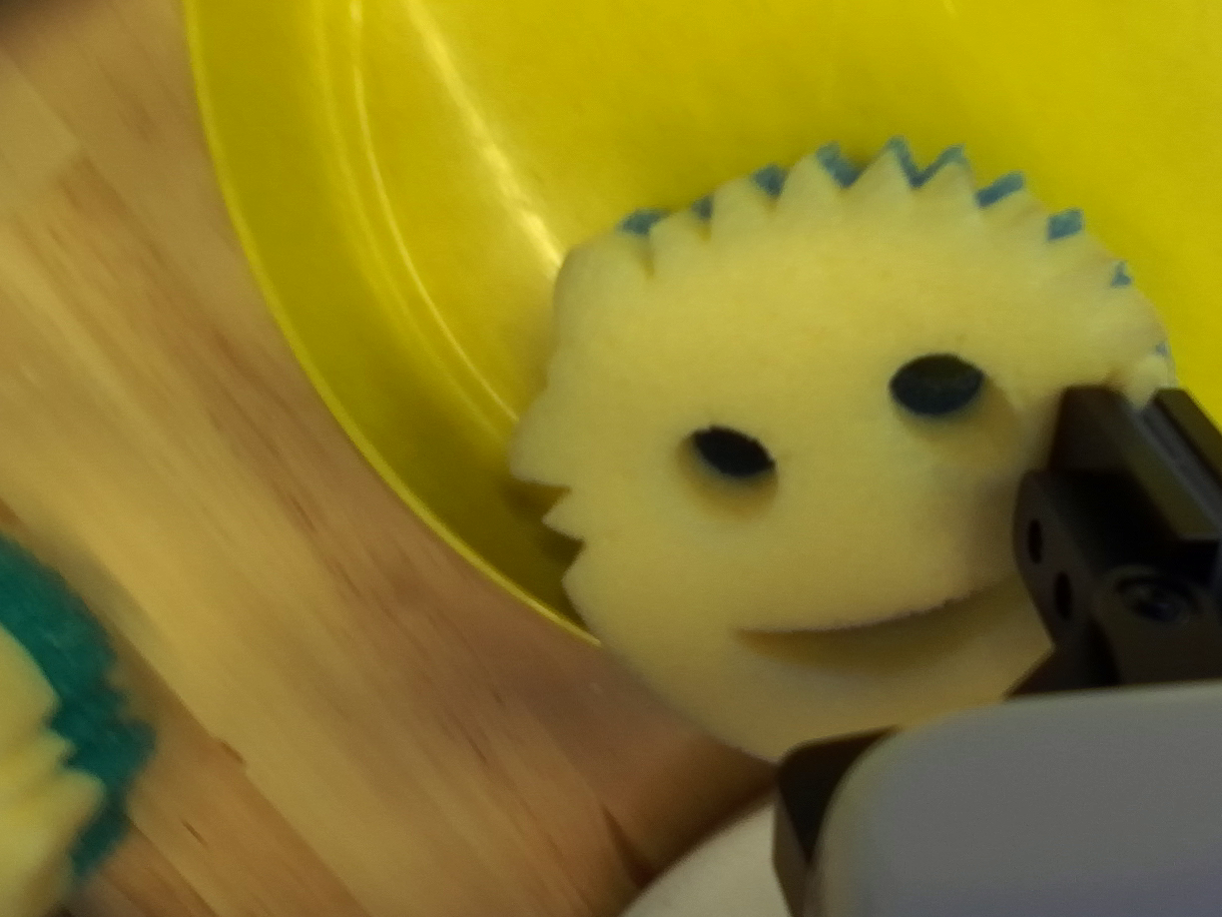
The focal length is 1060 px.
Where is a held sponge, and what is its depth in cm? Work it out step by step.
Pixel: (829, 323)
Opposite edges: (574, 538), (1166, 336)
Size in the image = sqrt((1166 - 574)^2 + (538 - 336)^2) = 626 px
Physical size ≈ 9.3 cm
Depth = focal length * physical size / size in the image = 1060 * 9.3 / 626 = 15.7 cm
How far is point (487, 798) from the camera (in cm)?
24.9
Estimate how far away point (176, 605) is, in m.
0.24
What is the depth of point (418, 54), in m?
0.19
